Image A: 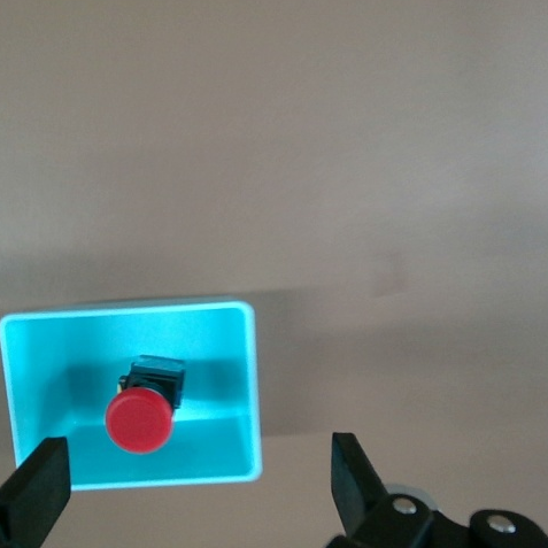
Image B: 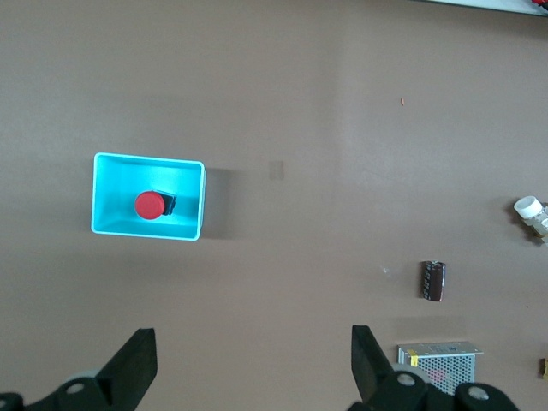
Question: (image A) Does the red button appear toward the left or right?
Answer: left

